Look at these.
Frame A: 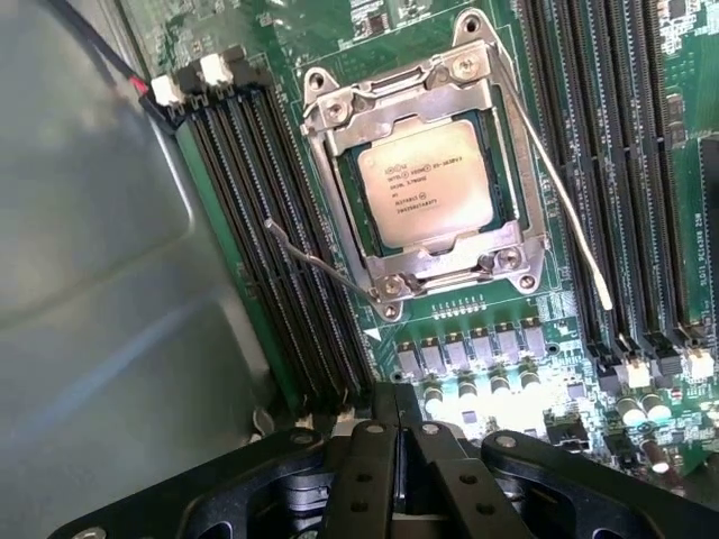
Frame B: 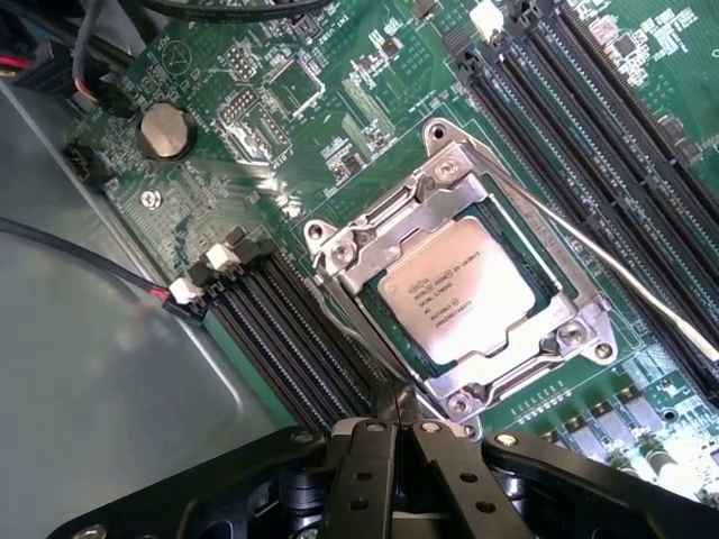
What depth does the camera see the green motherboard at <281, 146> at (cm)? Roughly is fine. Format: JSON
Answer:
{"answer_cm": 16}
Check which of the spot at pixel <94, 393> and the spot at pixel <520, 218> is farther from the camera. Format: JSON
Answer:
{"answer": "spot at pixel <520, 218>"}
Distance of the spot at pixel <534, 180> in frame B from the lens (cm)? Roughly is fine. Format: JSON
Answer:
{"answer_cm": 15}
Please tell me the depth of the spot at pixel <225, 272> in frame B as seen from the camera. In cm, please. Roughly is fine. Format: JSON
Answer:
{"answer_cm": 16}
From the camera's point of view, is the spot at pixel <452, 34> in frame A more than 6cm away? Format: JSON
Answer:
{"answer": true}
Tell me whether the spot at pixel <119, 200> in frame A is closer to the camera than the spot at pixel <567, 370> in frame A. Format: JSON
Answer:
{"answer": true}
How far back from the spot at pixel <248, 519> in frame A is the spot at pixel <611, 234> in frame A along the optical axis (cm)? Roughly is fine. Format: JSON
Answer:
{"answer_cm": 7}
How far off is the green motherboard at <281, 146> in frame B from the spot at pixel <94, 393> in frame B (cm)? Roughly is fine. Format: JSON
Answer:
{"answer_cm": 10}
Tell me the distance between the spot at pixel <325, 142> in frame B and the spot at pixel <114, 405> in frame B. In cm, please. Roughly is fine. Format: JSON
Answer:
{"answer_cm": 11}
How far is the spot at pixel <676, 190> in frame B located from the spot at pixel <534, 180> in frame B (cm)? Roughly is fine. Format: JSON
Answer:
{"answer_cm": 4}
